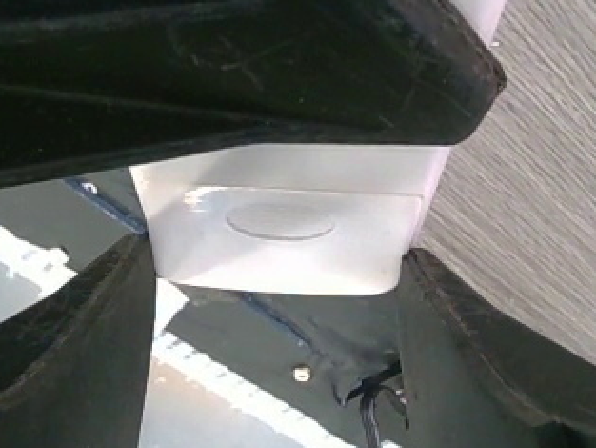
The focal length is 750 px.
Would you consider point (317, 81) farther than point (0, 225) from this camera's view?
No

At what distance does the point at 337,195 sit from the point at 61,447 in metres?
0.06

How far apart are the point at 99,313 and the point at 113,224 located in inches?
9.38

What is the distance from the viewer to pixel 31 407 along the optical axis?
7.2 cm

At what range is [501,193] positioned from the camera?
0.31 meters

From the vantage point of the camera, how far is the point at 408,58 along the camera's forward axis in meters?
0.08

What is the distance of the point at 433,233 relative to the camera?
328 millimetres

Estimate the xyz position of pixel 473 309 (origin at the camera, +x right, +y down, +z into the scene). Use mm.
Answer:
(24, 12, 105)

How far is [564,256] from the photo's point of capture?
13.11 inches

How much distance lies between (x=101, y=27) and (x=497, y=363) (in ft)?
0.18

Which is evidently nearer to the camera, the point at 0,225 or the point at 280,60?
the point at 280,60

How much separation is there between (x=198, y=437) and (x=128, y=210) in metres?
0.18

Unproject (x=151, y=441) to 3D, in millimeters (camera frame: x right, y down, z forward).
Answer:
(-87, 128, 452)

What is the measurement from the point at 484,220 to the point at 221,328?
0.459ft

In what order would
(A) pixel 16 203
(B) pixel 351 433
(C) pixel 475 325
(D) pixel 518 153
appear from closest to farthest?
(C) pixel 475 325
(D) pixel 518 153
(A) pixel 16 203
(B) pixel 351 433

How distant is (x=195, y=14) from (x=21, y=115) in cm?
2.7

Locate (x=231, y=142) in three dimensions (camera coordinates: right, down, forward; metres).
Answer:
(-0.008, -0.010, 0.092)

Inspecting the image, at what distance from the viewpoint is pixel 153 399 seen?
16.63 inches

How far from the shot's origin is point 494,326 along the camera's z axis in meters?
0.10

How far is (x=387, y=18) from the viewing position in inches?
2.90

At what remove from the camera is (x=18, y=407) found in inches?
2.69

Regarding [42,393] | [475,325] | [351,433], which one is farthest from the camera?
[351,433]

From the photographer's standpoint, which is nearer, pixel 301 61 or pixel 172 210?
pixel 301 61
